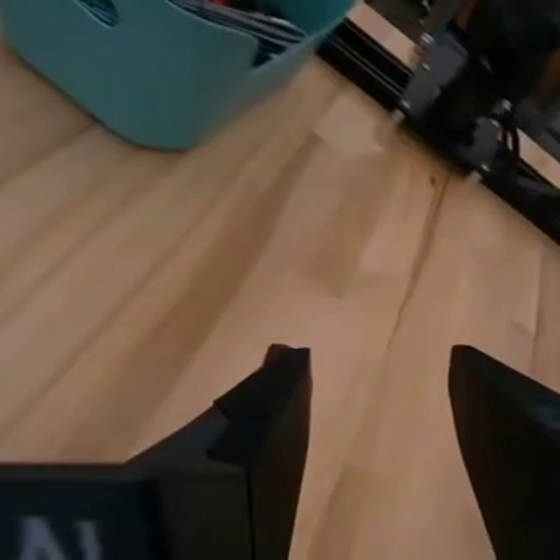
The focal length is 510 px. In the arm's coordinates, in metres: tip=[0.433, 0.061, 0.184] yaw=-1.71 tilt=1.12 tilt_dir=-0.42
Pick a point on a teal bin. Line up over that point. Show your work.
Teal bin: at (154, 69)
Going straight down, the gripper lands at: (165, 550)
Offset right in the image ≈ -0.080 m
Offset up in the image ≈ 0.223 m
Image right, in the arm's axes = (cos(yaw), sin(yaw)) = (cos(-1.71), sin(-1.71)) = (-0.139, -0.990)
Image up, in the arm's axes = (-sin(yaw), cos(yaw)) = (0.990, -0.139)
Move = offset right × image right + offset up × image up = -0.080 × (-0.139, -0.990) + 0.223 × (0.990, -0.139) = (0.232, 0.048) m
Target = tip + move = (0.433, 0.061) + (0.232, 0.048) = (0.665, 0.109) m
Distance to move = √(0.232² + 0.048²) = 0.237 m
Lined up before the move (within 0.02 m)? 0.237 ≥ 0.02, so no
